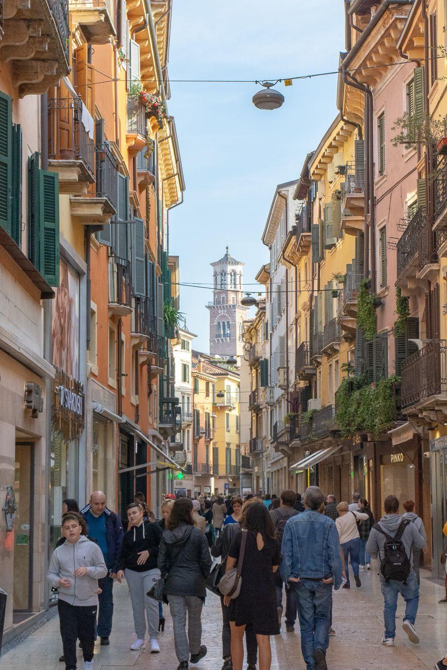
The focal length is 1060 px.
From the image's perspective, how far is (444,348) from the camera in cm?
2120

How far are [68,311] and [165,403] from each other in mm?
26905

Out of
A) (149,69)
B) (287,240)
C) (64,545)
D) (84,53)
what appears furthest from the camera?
(287,240)

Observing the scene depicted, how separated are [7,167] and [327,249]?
3098 cm

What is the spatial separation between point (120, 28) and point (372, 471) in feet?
49.4

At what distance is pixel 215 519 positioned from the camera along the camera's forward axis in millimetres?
32906

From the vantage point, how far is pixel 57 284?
14453 millimetres

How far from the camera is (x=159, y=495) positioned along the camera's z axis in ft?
140

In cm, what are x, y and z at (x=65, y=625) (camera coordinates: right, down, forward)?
(-144, 265, 963)

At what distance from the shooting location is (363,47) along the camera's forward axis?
30078 millimetres

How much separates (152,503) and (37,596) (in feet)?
80.1

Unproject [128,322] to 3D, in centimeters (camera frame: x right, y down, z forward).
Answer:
(-254, -34, 2833)

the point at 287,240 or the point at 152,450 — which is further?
the point at 287,240

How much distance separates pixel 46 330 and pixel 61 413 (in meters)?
1.91

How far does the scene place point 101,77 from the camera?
23375 millimetres

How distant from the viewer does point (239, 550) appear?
376 inches

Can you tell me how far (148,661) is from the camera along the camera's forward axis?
11.1 m

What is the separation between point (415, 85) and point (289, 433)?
28627 mm

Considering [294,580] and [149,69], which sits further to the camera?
[149,69]

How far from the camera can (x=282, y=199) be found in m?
60.5

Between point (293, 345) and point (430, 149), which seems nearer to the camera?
point (430, 149)

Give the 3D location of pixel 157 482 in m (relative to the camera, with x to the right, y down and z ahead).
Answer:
(-2.62, 5.86, 41.91)

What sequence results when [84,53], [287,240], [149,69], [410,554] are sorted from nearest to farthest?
[410,554]
[84,53]
[149,69]
[287,240]
